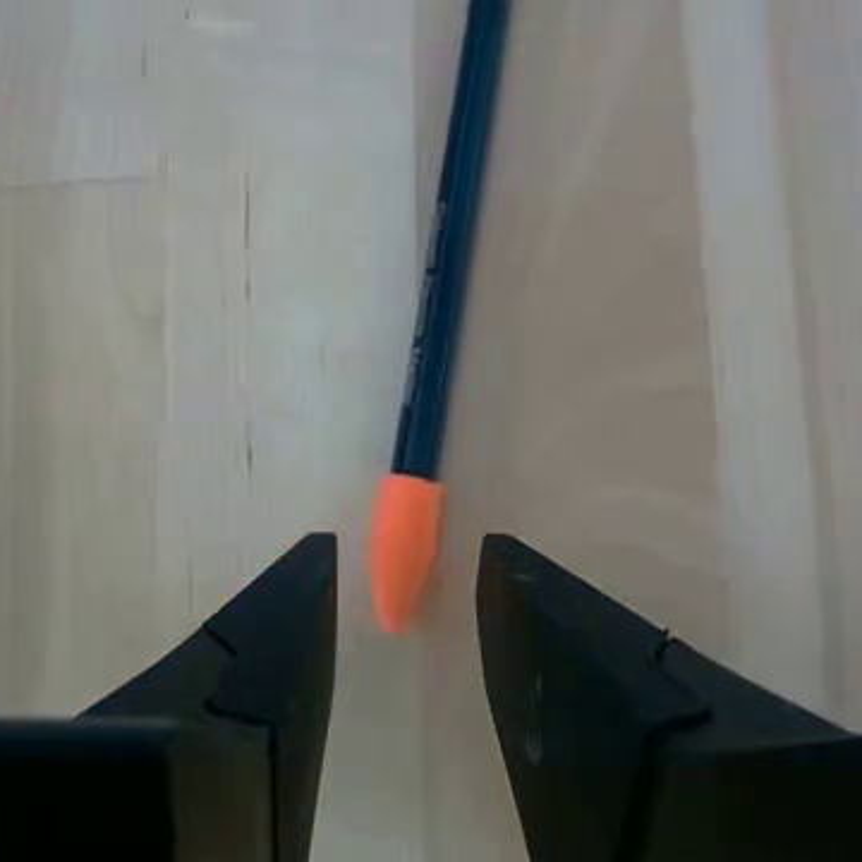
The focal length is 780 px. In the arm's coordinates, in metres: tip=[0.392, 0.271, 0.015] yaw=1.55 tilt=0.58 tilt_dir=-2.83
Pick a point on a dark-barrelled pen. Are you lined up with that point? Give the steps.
Dark-barrelled pen: pixel (448, 264)
Where the gripper would land: (425, 576)
Offset right in the image ≈ 0.005 m
Offset up in the image ≈ 0.053 m
Image right, in the arm's axes = (cos(yaw), sin(yaw)) = (cos(1.55), sin(1.55)) = (0.021, 1.000)
Image up, in the arm's axes = (-sin(yaw), cos(yaw)) = (-1.000, 0.021)
Move = offset right × image right + offset up × image up = 0.005 × (0.021, 1.000) + 0.053 × (-1.000, 0.021) = (-0.053, 0.006) m
New position = tip + move = (0.392, 0.271) + (-0.053, 0.006) = (0.339, 0.277) m
Distance to move = √((-0.053)² + 0.006²) = 0.053 m
Lined up (within 0.02 m)? 0.053 ≥ 0.02, so no
